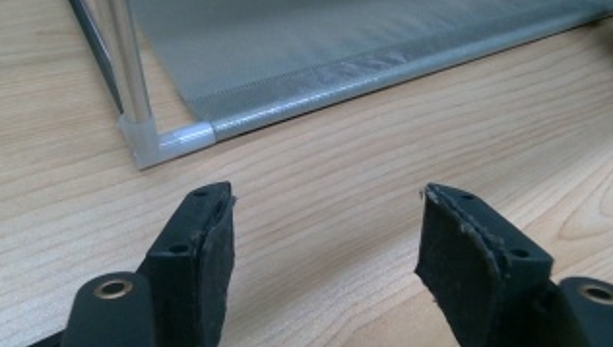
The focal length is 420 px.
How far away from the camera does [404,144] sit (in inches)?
8.40

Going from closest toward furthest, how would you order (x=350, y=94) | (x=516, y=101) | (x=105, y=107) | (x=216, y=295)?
(x=216, y=295) → (x=105, y=107) → (x=350, y=94) → (x=516, y=101)

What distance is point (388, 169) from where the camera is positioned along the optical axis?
0.201 meters

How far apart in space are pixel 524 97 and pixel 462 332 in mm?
210

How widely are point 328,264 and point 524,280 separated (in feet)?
0.326

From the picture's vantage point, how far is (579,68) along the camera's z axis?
0.283m

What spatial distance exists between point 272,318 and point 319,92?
11.7 cm

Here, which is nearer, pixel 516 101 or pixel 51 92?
pixel 51 92

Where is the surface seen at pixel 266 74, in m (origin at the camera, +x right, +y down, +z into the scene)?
(-0.021, -0.052, 0.226)

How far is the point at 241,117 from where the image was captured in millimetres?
195

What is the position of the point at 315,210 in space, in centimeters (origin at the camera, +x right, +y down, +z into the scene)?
(0.4, 1.6, 18.0)

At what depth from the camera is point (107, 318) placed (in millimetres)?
59

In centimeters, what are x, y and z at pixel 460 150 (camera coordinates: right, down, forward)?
(7.8, -1.2, 21.7)

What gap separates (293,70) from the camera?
23.2 cm

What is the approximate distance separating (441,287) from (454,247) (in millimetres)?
11

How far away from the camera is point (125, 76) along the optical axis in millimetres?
147

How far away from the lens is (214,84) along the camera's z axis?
0.216 metres

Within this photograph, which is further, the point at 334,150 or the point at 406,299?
the point at 334,150

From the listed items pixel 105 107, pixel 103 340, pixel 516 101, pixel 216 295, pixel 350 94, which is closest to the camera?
pixel 103 340

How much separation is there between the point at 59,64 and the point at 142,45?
0.043m

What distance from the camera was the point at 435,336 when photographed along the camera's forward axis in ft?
0.506

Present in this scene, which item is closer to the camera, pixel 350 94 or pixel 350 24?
pixel 350 94
